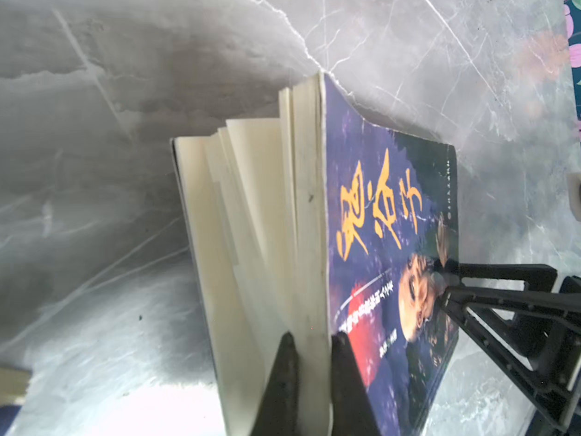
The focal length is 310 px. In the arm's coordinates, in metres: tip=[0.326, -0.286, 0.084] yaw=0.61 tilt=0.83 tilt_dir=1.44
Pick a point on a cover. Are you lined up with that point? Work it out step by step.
Cover: pixel (390, 171)
Going straight down, the gripper lands at: (227, 301)
Error right in the image ~ 0.066 m
Error up in the image ~ 0.060 m
Image right, in the arm's axes = (cos(yaw), sin(yaw)) = (cos(0.61), sin(0.61)) = (0.820, 0.573)
Image up, in the arm's axes = (-sin(yaw), cos(yaw)) = (-0.573, 0.820)
Move = error right * image right + error up * image up = 0.066 * (0.820, 0.573) + 0.060 * (-0.573, 0.820) = (0.020, 0.087) m
New position = tip + move = (0.326, -0.286) + (0.020, 0.087) = (0.346, -0.199) m
Distance to move = sqrt(0.020**2 + 0.087**2) = 0.089 m
Lined up (within 0.02 m)? 0.089 >= 0.02, so no
